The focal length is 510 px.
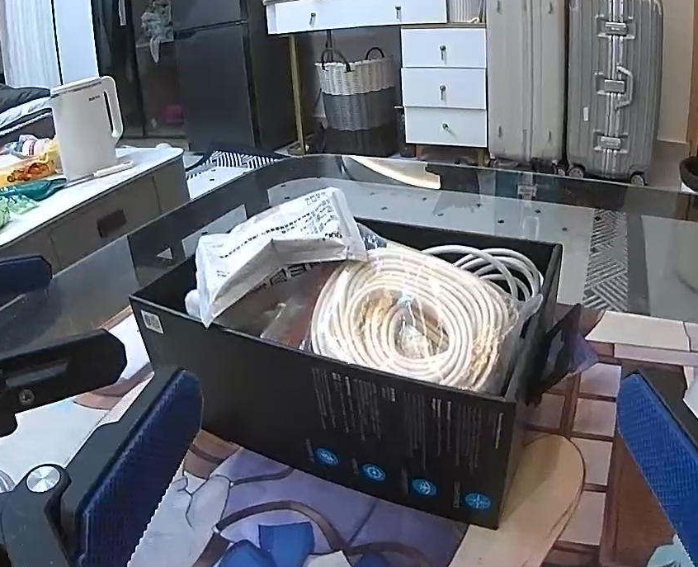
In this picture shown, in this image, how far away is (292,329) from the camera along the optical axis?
8.21 inches

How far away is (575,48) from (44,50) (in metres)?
3.37

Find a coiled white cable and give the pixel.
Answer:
(428, 312)

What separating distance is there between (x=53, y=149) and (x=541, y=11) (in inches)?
64.04

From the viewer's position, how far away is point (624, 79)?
1.47 meters

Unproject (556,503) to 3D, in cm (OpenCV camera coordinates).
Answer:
(8.5, 9.6, 18.9)

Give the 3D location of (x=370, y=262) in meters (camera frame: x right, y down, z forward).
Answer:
(0.009, -0.008, 0.206)

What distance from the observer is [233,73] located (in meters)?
2.22

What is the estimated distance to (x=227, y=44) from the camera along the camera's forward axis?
2.15 metres

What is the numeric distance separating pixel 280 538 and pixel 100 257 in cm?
36.5

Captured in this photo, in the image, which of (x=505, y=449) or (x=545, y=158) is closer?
(x=505, y=449)

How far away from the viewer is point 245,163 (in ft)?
7.60

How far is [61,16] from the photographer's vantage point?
2.66m

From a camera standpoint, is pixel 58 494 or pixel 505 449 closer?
pixel 58 494

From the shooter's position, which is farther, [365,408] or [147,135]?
[147,135]

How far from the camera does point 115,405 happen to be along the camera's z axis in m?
0.27

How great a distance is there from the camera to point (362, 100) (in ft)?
6.72

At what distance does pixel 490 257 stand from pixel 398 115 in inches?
80.54
